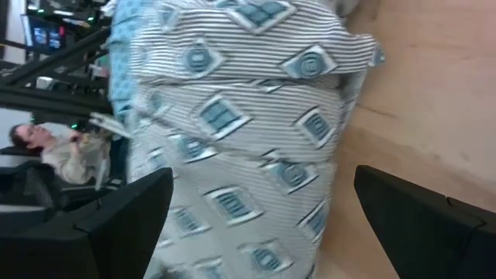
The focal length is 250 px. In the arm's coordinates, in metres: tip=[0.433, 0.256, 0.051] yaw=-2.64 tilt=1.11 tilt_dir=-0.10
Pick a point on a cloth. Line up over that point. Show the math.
Cloth: pixel (249, 67)
Going straight down, the gripper lands at: (275, 180)
Error right in the image ≈ 0.005 m, after correcting for the viewing angle (in raw pixels, the point is left of the landing spot)
Error up in the image ≈ 0.046 m
Image right, in the arm's axes = (cos(yaw), sin(yaw)) = (cos(-2.64), sin(-2.64)) = (-0.877, -0.481)
Image up, in the arm's axes = (-sin(yaw), cos(yaw)) = (0.481, -0.877)
Move = error right × image right + error up × image up = 0.005 × (-0.877, -0.481) + 0.046 × (0.481, -0.877) = (0.018, -0.043) m
Target = tip + move = (0.433, 0.256) + (0.018, -0.043) = (0.451, 0.213) m
Distance to move = √(0.018² + (-0.043)²) = 0.047 m
Lined up already (within 0.02 m)? 0.047 ≥ 0.02, so no
